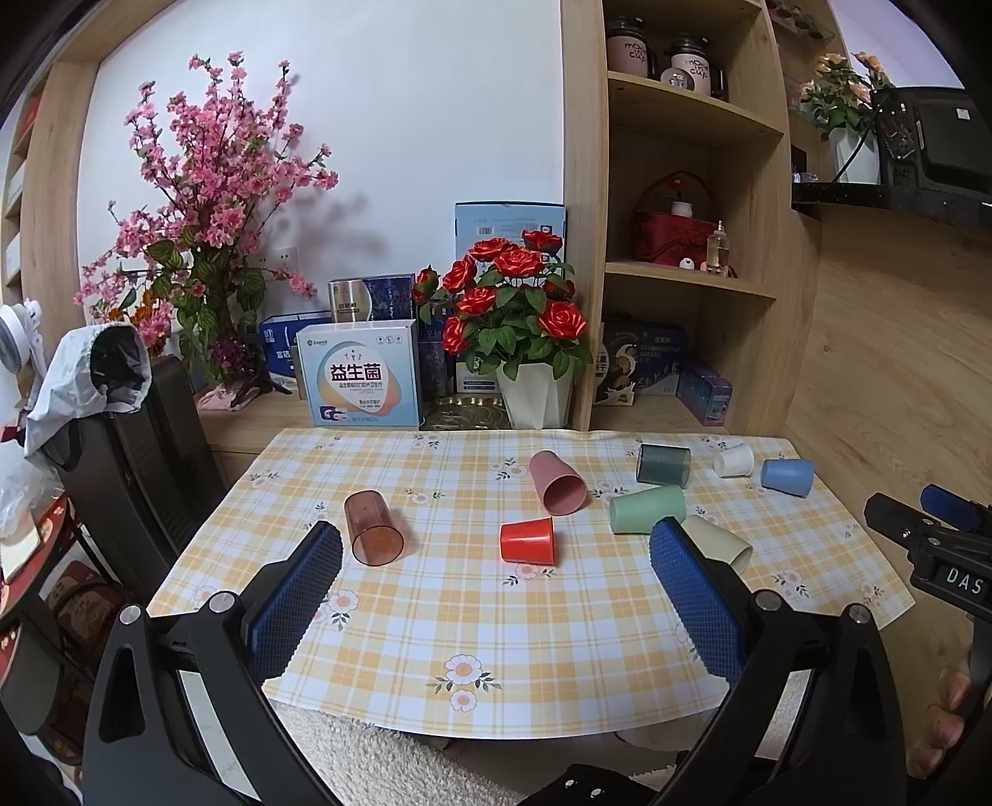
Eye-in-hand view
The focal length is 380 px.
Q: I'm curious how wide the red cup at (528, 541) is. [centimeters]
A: The red cup at (528, 541): about 6.7 cm.
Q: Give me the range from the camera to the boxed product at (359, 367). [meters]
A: Maybe 0.806 m.
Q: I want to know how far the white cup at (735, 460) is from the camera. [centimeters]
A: The depth is 61.5 cm.
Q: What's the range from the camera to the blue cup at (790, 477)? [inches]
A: Maybe 21.9 in.
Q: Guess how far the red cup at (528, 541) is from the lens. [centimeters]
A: Somewhere near 45.3 cm.
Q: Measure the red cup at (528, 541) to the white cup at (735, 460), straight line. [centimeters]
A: ~45.1 cm
